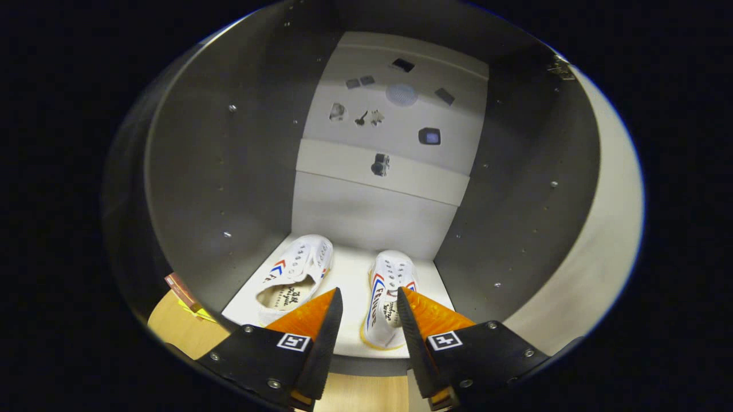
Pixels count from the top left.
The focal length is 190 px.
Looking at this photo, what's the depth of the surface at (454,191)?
roughly 34.4cm
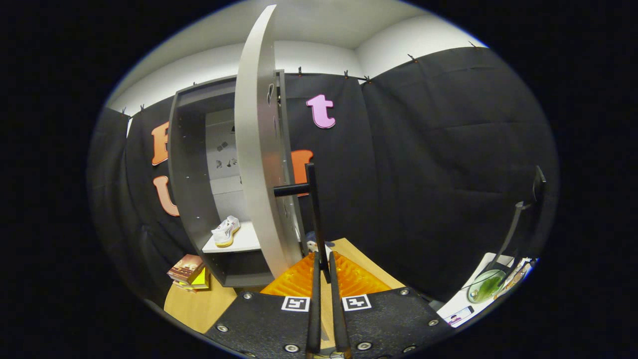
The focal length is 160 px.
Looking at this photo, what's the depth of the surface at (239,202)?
roughly 46.9cm
